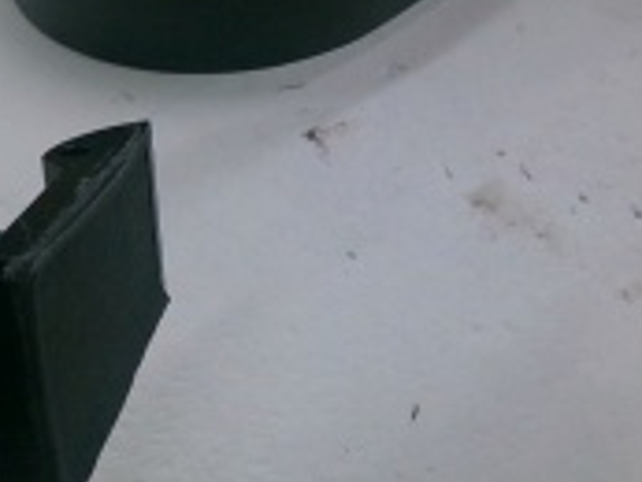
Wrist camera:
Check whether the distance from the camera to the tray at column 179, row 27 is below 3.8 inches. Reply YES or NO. NO
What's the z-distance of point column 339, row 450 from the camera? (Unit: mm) 165 millimetres
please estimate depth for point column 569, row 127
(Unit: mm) 226 millimetres
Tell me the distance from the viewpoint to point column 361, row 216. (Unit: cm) 20.6 centimetres
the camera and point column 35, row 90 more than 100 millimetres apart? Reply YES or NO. YES
